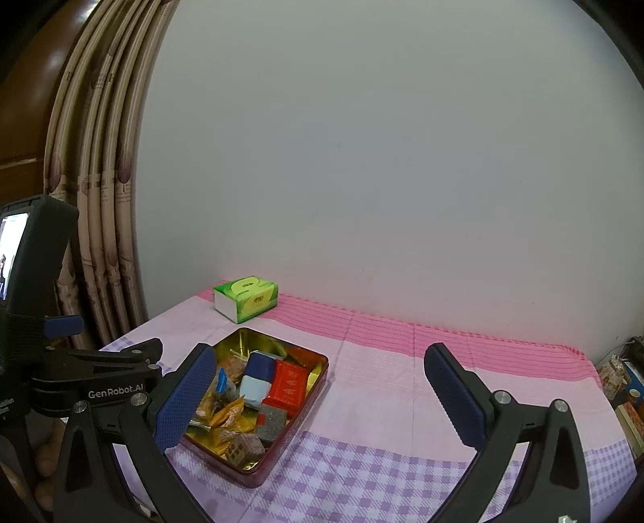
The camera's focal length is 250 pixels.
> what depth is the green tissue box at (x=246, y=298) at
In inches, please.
About 20.8 in
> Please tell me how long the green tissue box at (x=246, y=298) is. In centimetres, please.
About 16.1 cm
